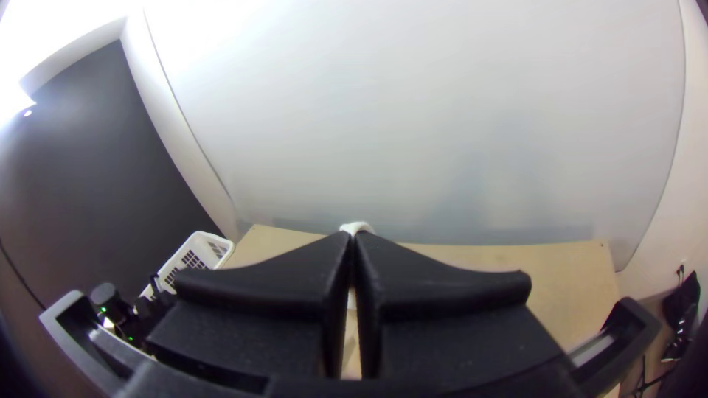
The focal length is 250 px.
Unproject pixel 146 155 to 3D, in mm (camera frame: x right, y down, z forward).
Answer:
(-1386, -93, 1265)

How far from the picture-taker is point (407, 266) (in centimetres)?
5.7

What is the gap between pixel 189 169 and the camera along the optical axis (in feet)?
4.419

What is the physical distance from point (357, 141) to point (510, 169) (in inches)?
16.33

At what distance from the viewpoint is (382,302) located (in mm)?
38

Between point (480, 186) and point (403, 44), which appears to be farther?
point (480, 186)

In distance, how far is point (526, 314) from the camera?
3.5 centimetres

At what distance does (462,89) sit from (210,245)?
1.204m

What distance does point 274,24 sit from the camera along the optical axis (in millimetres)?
577

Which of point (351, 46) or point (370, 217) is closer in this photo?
point (351, 46)

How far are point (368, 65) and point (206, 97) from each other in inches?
27.86

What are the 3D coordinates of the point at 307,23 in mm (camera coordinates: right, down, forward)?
(-116, -358, 544)

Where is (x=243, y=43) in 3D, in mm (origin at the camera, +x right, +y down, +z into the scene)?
(-337, -384, 650)

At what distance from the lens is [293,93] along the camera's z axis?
68.7 centimetres

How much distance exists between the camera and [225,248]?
92.4 cm

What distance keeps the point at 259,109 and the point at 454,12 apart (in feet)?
2.111

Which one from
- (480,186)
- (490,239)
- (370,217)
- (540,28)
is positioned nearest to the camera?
(540,28)

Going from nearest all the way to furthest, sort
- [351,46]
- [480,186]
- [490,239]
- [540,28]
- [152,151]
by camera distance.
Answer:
[540,28] < [351,46] < [480,186] < [490,239] < [152,151]

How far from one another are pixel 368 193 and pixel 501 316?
756mm

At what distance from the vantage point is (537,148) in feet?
1.576

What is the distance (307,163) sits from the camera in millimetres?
831

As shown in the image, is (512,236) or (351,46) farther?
(512,236)

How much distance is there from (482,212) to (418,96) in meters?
0.374
